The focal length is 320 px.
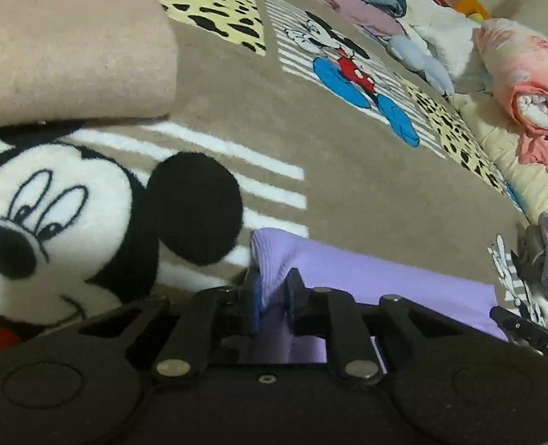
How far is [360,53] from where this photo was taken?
1.751 feet

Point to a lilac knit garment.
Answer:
(372, 271)

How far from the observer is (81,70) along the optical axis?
0.123 metres

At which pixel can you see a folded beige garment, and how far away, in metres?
(39, 41), 0.108 metres

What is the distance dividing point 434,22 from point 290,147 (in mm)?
1112

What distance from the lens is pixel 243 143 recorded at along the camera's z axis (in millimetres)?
209

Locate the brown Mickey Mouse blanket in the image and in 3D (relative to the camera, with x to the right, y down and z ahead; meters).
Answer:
(330,165), at (0.046, -0.045, 0.251)

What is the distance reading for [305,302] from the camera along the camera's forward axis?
0.109 m

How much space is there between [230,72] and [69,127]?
15.6 cm

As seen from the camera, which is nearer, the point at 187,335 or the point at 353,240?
the point at 187,335

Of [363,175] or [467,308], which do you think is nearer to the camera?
[467,308]

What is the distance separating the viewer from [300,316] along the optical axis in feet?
0.341

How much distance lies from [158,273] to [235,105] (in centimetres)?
14.9

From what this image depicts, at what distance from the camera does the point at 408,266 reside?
235 millimetres

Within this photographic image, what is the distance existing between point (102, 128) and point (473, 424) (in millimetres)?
196

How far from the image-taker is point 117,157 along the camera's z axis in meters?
0.151

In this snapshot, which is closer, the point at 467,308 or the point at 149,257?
the point at 149,257

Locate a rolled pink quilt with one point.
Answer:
(543, 88)

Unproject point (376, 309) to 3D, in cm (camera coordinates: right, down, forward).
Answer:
(3.3, 2.9, 9.8)

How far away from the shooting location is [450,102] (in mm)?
786

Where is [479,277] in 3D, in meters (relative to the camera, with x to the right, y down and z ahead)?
(0.229, 0.065, 0.300)
